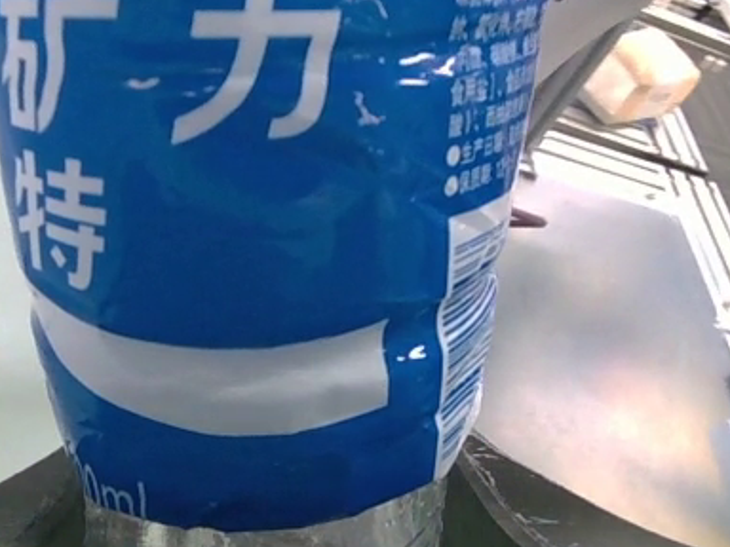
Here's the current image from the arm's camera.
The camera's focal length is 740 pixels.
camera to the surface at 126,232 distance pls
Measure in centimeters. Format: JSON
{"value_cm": 7.2}
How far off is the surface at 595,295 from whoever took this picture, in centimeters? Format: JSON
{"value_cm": 75.2}
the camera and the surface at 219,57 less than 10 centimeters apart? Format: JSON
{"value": true}
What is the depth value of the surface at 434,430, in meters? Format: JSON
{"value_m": 0.092}
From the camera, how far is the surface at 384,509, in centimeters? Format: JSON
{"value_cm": 9.3}
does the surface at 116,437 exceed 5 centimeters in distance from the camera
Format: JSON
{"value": true}
